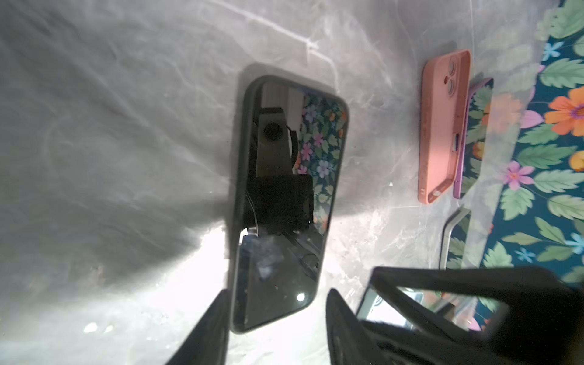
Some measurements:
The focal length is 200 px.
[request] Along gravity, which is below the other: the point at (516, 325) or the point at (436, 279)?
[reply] the point at (436, 279)
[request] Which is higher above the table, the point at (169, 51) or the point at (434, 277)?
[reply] the point at (434, 277)
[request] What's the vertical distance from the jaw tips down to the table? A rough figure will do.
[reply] about 46 mm
